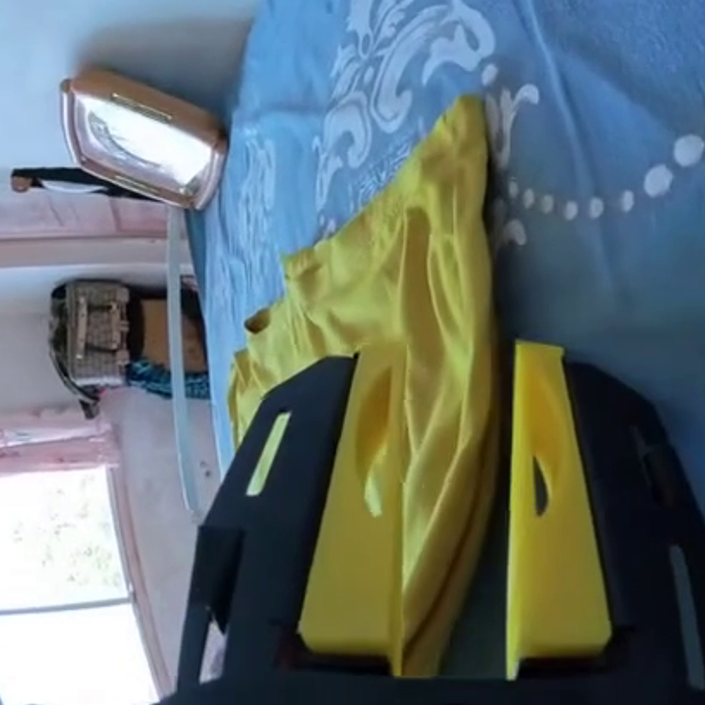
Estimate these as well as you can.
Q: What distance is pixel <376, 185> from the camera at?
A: Around 398 millimetres.
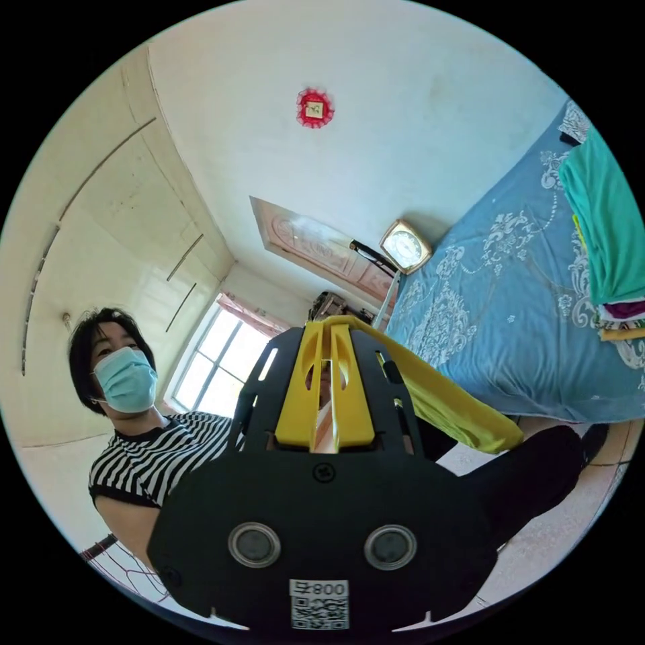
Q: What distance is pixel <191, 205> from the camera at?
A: Around 2389 millimetres.
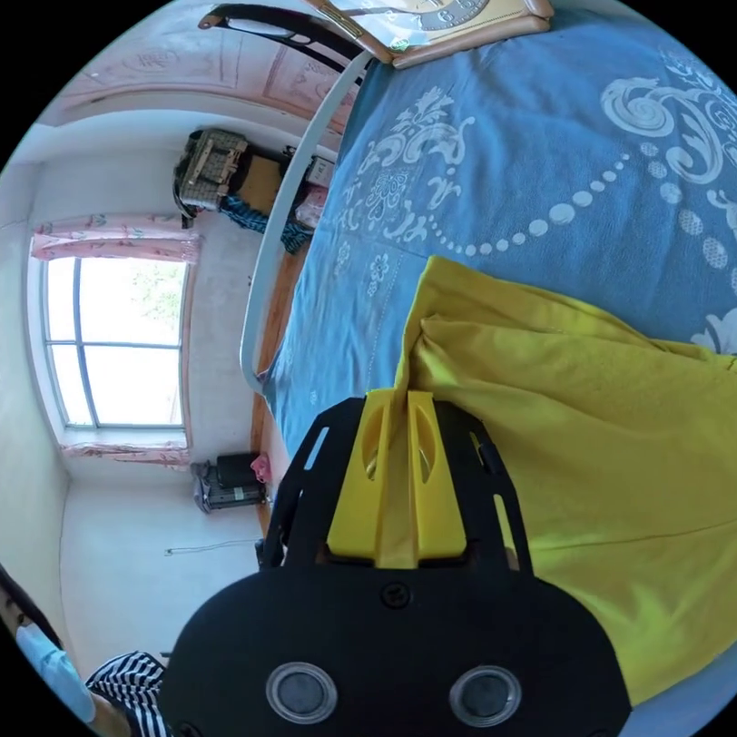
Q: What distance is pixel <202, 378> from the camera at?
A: Around 3303 millimetres.
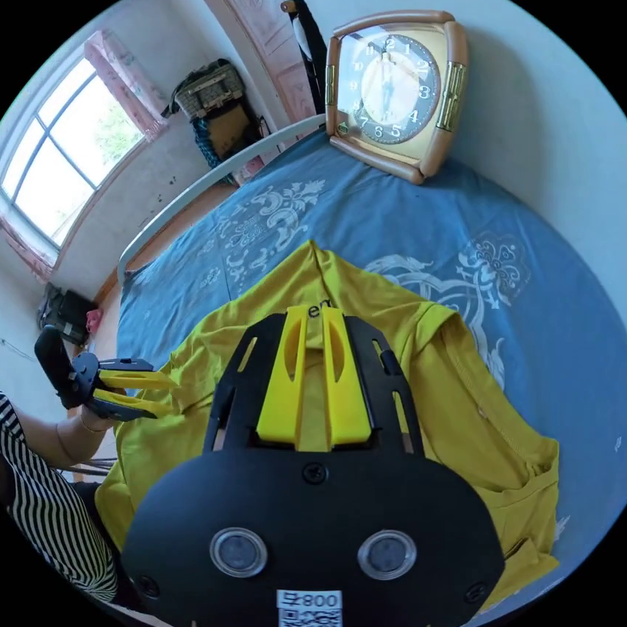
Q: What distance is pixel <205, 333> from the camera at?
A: Around 385 millimetres.
